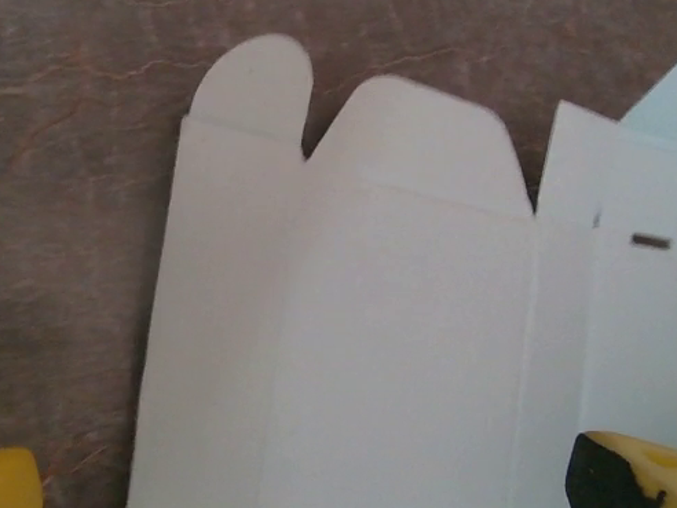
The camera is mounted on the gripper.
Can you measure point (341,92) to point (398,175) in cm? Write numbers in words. four centimetres
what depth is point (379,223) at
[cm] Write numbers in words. twenty centimetres
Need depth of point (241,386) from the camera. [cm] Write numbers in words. seventeen centimetres
